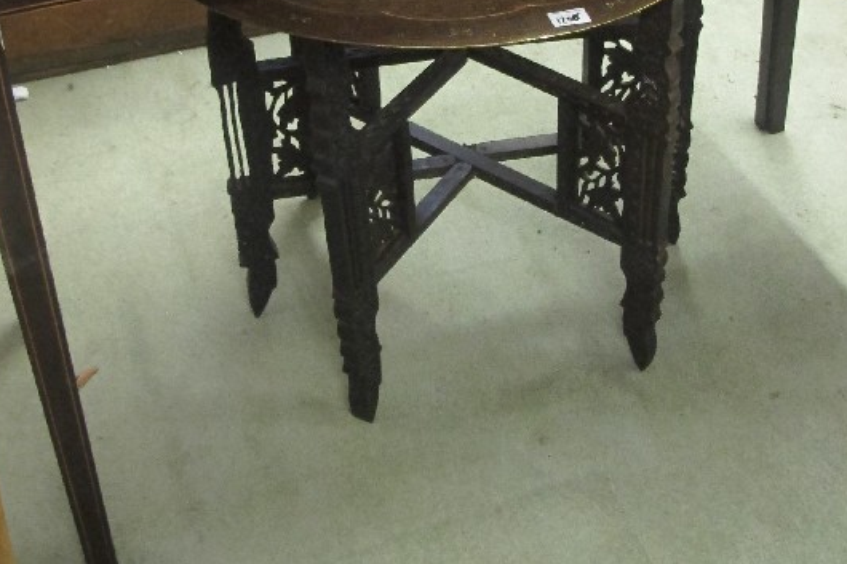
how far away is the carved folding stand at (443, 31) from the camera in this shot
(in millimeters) around 1908 mm
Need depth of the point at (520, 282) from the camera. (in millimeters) around 2326 mm
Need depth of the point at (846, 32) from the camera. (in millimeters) around 2701 mm
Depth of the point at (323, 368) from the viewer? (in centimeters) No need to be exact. around 224 cm
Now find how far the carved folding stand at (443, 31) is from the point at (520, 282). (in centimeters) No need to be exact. around 51 cm
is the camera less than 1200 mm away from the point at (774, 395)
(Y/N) N
